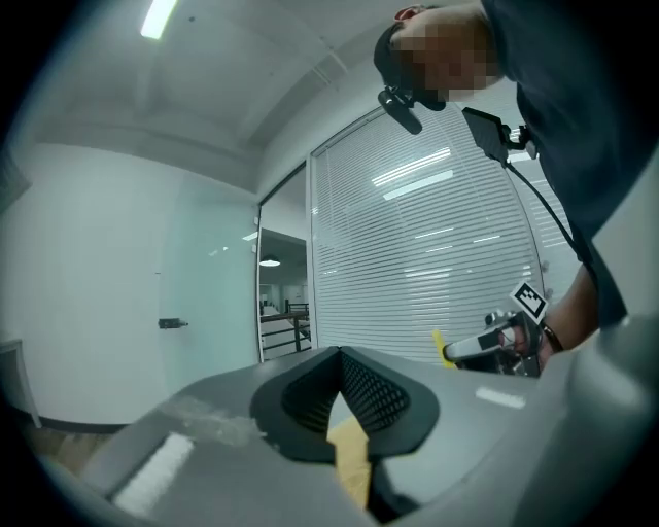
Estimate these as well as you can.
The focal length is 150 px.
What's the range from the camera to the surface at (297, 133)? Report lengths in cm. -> 136.8
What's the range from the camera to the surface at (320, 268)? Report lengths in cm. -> 94.0
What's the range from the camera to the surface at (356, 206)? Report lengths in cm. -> 84.0
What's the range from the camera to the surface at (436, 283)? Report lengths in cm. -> 55.8
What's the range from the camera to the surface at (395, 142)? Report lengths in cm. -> 70.9
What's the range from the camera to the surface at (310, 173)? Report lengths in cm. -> 111.2
